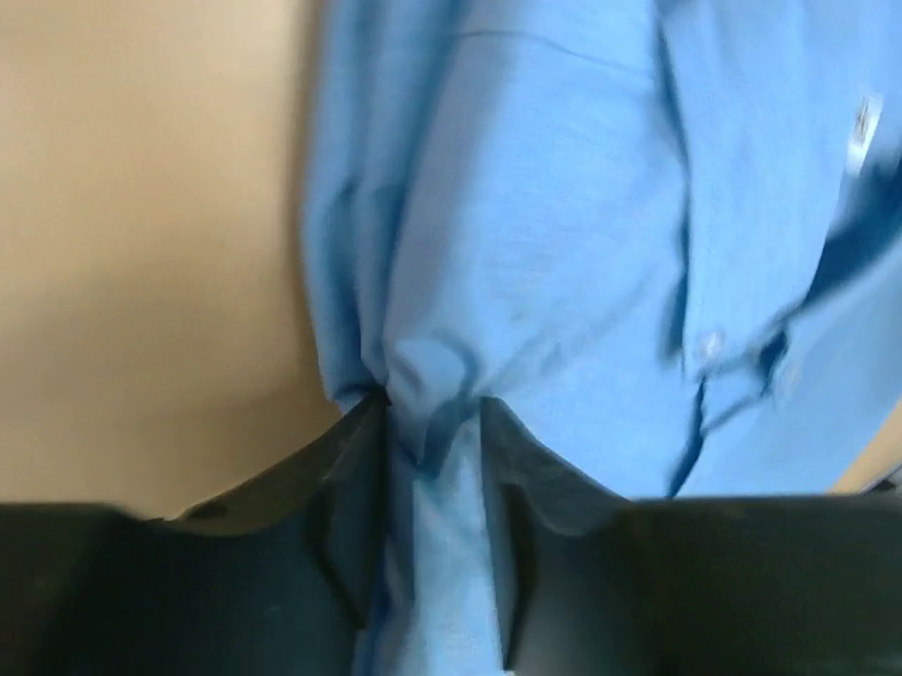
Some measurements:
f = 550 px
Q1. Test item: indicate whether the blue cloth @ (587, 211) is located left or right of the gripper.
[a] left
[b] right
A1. b

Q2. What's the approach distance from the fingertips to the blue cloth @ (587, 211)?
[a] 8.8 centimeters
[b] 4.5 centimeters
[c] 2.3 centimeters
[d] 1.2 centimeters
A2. b

